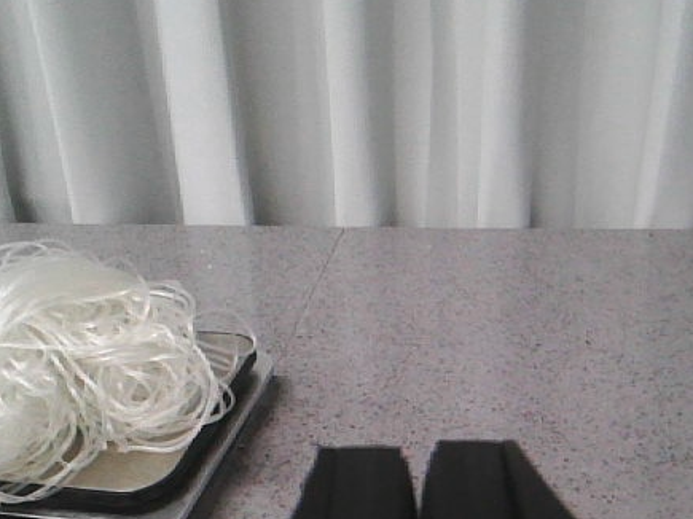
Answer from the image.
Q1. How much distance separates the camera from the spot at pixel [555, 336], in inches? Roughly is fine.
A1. 20in.

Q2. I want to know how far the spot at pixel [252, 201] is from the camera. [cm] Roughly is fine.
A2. 75cm.

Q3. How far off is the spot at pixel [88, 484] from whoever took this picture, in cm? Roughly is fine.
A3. 35cm.

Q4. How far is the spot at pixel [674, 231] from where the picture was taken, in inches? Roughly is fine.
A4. 27in.

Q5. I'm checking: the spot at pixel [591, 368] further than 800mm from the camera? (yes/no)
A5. No.

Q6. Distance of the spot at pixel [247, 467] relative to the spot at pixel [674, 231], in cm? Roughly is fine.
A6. 45cm.

